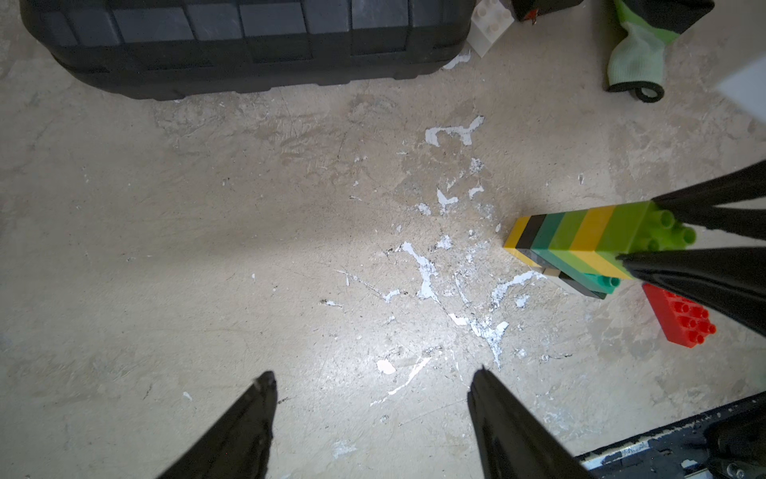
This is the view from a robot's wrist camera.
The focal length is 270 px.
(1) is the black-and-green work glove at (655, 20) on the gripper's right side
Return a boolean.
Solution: True
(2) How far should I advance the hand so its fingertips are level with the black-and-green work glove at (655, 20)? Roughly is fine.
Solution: ~0.25 meters
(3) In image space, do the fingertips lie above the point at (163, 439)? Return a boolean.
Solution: True
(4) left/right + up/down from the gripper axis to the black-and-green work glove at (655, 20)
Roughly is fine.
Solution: Right by 0.26 meters, up by 0.14 meters
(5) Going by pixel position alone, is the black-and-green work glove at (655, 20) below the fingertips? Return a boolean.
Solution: False
